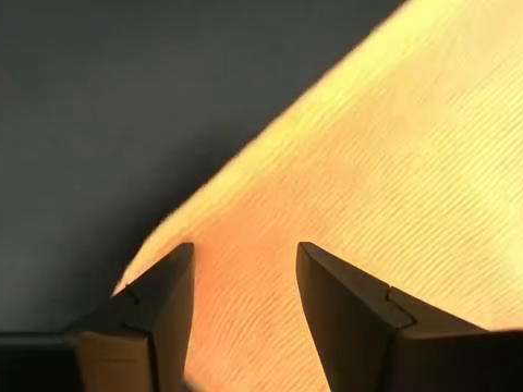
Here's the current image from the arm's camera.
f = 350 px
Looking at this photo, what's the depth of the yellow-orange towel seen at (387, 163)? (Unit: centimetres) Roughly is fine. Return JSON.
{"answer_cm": 13}

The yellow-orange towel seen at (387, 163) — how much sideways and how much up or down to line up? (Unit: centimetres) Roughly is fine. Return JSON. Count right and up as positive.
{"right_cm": 5, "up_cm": 2}

